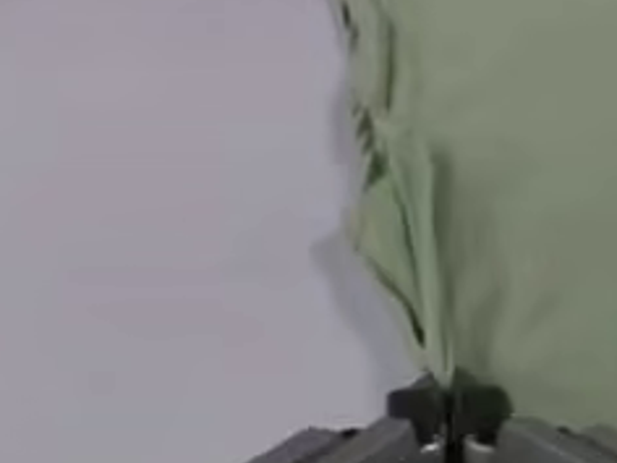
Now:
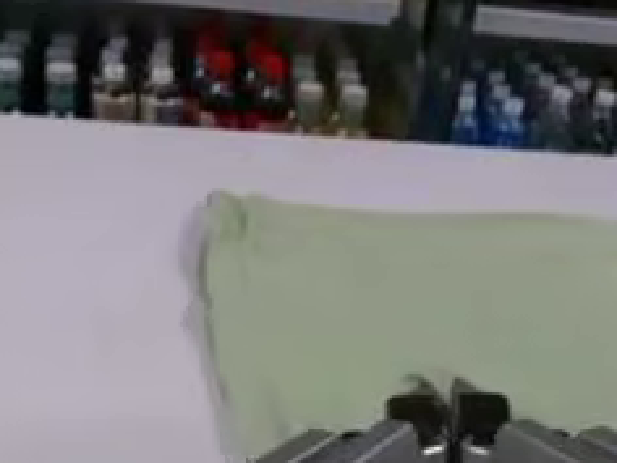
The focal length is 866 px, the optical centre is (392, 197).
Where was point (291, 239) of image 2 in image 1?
out of view
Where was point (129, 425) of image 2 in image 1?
[209, 101]
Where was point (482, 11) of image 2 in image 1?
out of view
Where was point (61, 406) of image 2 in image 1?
[155, 95]
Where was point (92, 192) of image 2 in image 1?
out of view
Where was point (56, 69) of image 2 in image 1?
out of view
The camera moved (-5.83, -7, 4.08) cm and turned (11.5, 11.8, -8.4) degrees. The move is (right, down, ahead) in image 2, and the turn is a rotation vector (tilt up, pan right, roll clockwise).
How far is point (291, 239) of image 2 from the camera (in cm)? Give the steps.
Match in image 1: out of view, so can't triangulate
Depth ≈ 46.0 cm
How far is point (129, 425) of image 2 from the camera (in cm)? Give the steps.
Match in image 1: (209, 101)
Lens distortion: small
Without the rotation = (209, 101) rotated by (-11.5, -11.8, 8.4) degrees = (17, 234)
Disparity in y = 234 - 425 = -191 px
Pixels from centre = 234 - 197 = 37 px
Depth = (focal length × move down - pixels from centre × move ahead) / disparity = (866 × (-7) - 37 × 4.08) / (-191) = (-6062 - 150.96) / (-191) = -6212.96 / (-191) = 32.5 cm
